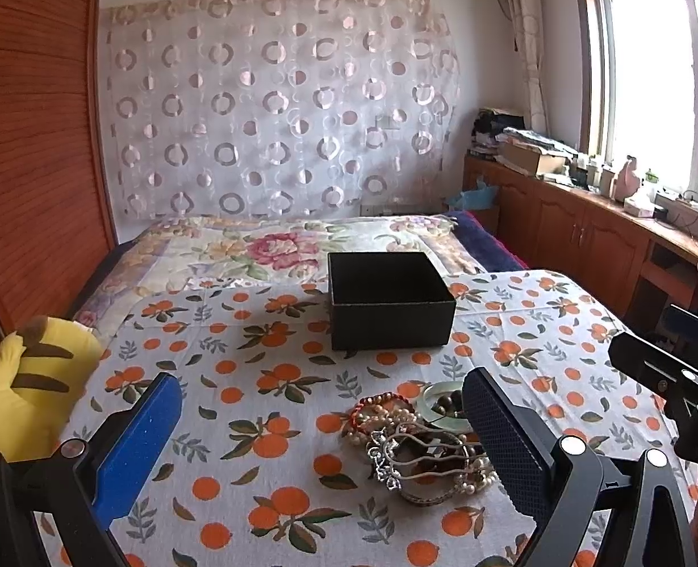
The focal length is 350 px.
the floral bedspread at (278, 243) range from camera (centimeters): 131
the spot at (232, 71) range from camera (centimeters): 174
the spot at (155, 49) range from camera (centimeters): 153
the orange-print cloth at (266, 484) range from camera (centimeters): 22
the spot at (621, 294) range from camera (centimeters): 115
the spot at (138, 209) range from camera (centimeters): 198
